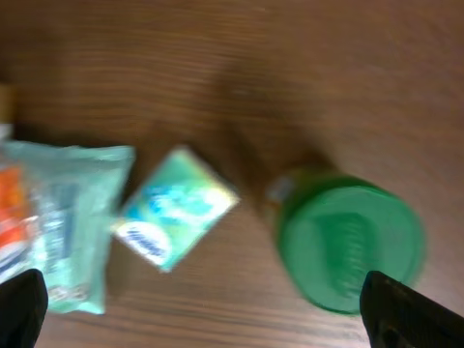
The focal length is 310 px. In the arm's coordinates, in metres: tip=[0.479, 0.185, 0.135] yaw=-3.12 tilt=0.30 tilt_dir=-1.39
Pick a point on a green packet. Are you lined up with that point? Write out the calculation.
Green packet: pixel (74, 175)
Going straight down, the gripper lands at: (209, 203)
Gap right in the picture ≈ -0.089 m
Gap up in the picture ≈ 0.017 m
Picture right, in the arm's axes = (cos(yaw), sin(yaw)) = (cos(-3.12), sin(-3.12)) = (-1.000, -0.022)
Picture up, in the arm's axes = (-sin(yaw), cos(yaw)) = (0.022, -1.000)
Move = gap right × picture right + gap up × picture up = -0.089 × (-1.000, -0.022) + 0.017 × (0.022, -1.000) = (0.089, -0.015) m
New position = tip + move = (0.479, 0.185) + (0.089, -0.015) = (0.568, 0.170) m
Distance to move = √(0.089² + (-0.015)²) = 0.090 m
Lined up (within 0.02 m)? 0.090 ≥ 0.02, so no
